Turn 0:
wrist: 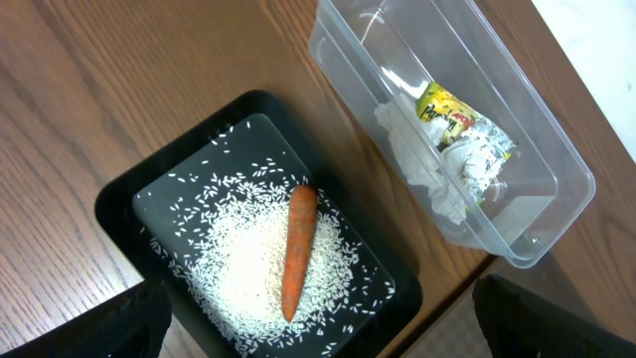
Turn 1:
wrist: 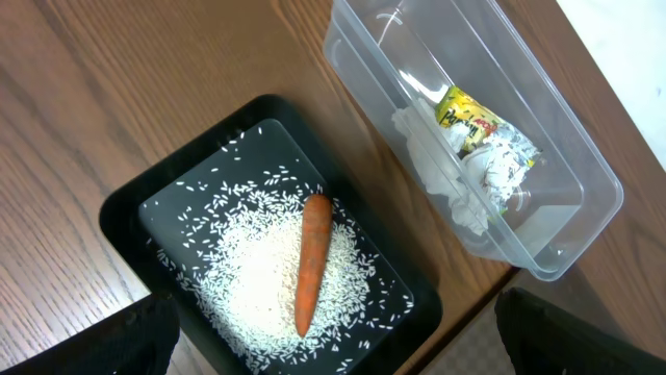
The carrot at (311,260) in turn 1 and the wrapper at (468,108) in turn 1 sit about 8.9 in from each other.
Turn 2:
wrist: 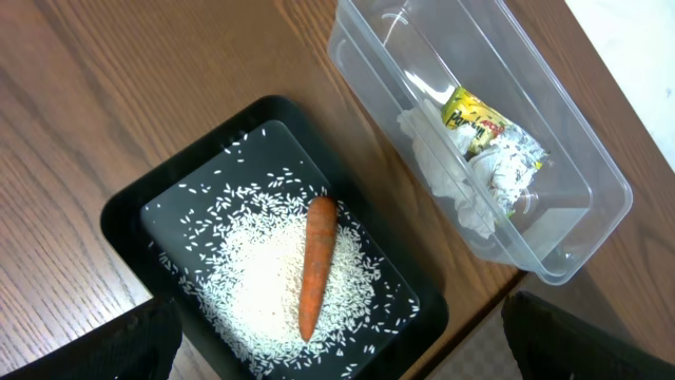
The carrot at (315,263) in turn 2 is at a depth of 12.2 in.
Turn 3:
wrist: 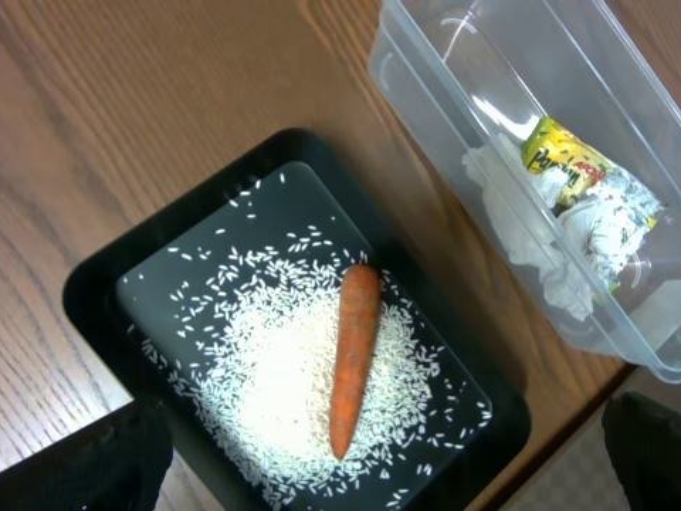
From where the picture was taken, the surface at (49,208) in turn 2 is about 11.3 in away.
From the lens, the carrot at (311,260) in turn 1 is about 12.2 in away.
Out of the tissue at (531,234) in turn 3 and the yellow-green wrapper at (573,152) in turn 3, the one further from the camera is the yellow-green wrapper.
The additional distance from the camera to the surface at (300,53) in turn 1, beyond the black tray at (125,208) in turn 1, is 2.4 in.
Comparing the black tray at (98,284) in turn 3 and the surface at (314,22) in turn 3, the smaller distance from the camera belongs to the black tray at (98,284) in turn 3.
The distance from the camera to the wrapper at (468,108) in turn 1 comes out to 14.0 in.
